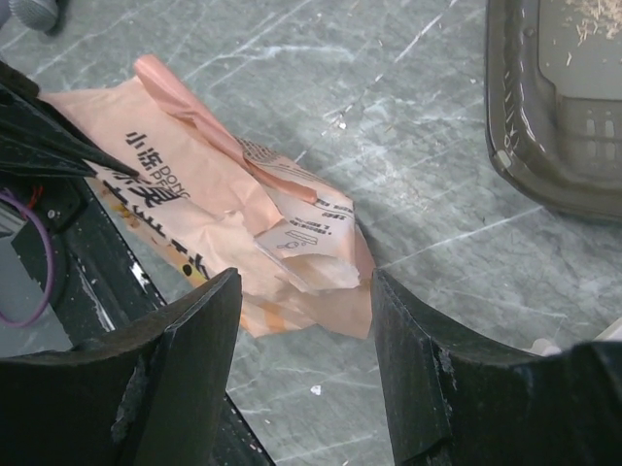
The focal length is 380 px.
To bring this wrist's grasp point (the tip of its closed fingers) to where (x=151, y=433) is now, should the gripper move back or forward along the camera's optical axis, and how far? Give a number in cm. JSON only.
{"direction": "back", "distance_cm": 7.7}

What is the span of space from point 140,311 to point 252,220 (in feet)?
0.739

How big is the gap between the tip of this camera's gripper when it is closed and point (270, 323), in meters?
0.098

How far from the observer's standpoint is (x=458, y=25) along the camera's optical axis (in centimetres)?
34.8

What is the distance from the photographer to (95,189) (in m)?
0.450

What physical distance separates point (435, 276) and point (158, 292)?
280mm

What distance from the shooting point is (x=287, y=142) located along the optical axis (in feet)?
1.254

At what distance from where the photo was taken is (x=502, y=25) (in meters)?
0.268

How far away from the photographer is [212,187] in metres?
0.264

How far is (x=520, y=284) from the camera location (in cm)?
29.9

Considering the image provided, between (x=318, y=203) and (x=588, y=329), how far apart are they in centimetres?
22.2

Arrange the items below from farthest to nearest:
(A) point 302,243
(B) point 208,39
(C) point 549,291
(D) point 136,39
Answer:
1. (D) point 136,39
2. (B) point 208,39
3. (C) point 549,291
4. (A) point 302,243

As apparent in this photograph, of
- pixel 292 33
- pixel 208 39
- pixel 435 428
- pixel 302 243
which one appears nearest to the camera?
pixel 435 428

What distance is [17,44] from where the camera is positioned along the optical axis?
540 mm

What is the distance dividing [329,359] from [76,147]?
0.250 meters

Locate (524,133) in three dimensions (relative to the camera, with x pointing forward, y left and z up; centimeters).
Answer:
(24.0, -13.1, 6.2)

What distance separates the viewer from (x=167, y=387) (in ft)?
0.257

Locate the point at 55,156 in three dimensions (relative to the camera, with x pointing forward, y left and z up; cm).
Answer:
(21.8, 15.1, 4.3)

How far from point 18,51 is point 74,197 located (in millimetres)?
269

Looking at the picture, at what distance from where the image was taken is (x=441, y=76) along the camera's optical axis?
13.57 inches

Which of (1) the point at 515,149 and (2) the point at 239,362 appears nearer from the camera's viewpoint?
(1) the point at 515,149

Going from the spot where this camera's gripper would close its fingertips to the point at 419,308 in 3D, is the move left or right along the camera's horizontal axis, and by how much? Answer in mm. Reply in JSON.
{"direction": "right", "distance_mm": 33}

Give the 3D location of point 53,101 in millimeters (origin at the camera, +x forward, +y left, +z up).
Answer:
(261, 182, 89)

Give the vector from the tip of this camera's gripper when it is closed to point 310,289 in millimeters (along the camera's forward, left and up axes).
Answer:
(51, -1, -12)

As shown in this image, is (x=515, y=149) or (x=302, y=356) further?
(x=302, y=356)

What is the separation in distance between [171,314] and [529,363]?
0.083 meters

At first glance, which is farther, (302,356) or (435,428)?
(302,356)
